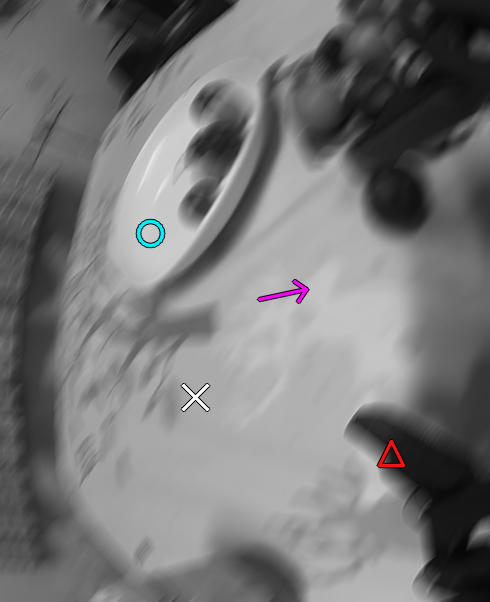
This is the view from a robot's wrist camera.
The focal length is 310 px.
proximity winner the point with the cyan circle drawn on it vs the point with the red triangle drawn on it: the point with the red triangle drawn on it
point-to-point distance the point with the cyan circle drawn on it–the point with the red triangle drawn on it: 32.2 centimeters
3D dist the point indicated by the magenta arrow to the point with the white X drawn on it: 12.5 centimeters
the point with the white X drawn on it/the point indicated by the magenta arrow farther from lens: the point with the white X drawn on it
